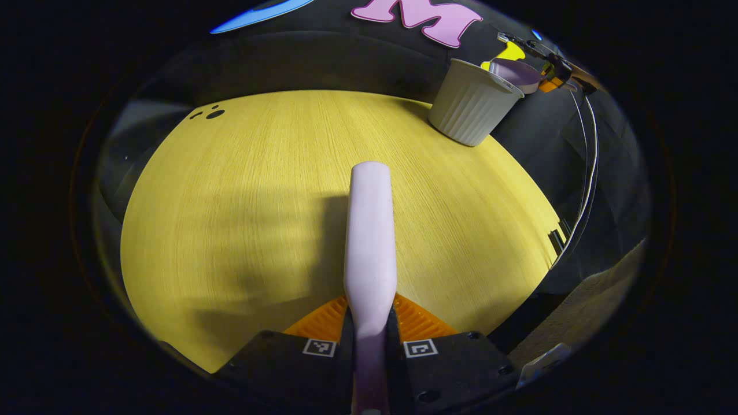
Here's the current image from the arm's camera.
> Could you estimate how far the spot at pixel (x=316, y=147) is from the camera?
11 inches
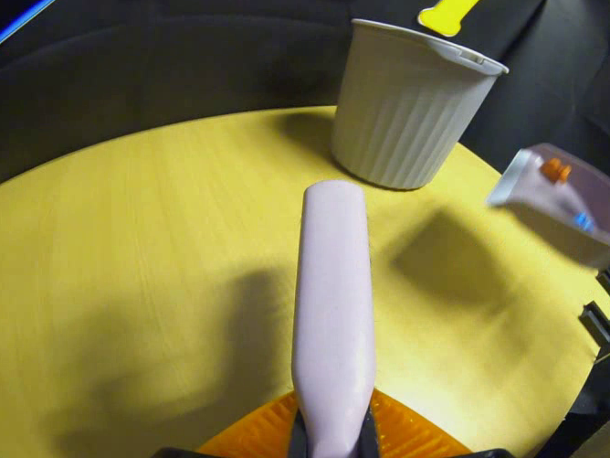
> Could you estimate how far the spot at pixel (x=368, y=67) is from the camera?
11 inches
